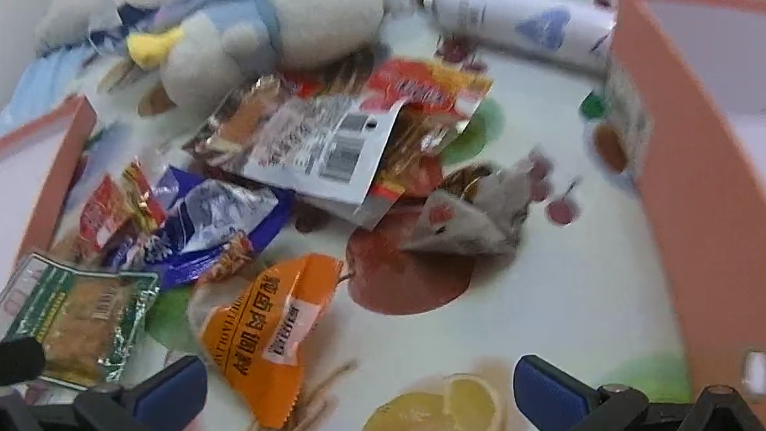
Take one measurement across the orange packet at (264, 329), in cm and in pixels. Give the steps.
Actual size ≈ 4.8 cm
Edges: (212, 311), (300, 342)
Size in the image = sqrt((300 - 212)^2 + (342 - 311)^2) = 93 px
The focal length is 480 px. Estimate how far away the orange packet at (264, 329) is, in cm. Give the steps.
Distance = focal length * actual size / size in the image = 480 * 4.8 / 93 = 24.8 cm
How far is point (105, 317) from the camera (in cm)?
28.9
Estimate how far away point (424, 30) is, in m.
0.461
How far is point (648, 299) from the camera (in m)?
0.250
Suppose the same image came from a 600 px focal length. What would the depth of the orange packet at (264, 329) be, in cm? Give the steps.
Distance = focal length * actual size / size in the image = 600 * 4.8 / 93 = 31.0 cm
